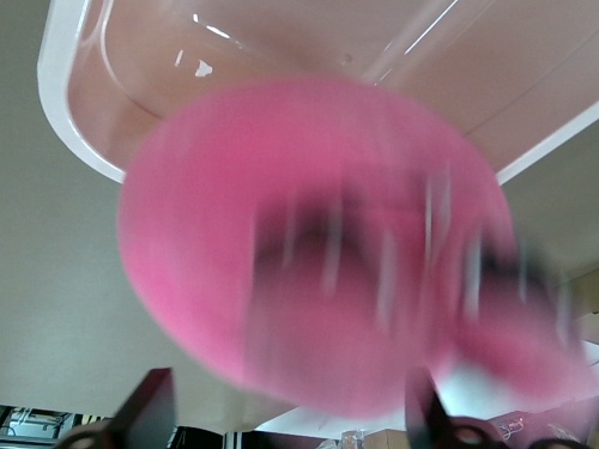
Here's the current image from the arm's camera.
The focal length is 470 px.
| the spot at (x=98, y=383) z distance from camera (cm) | 96.9 |
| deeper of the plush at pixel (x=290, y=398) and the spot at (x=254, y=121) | spot at (x=254, y=121) |
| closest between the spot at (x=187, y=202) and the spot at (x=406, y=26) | spot at (x=187, y=202) |
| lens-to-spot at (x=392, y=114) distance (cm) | 20.1 |
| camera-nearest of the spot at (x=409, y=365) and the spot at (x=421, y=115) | spot at (x=409, y=365) |
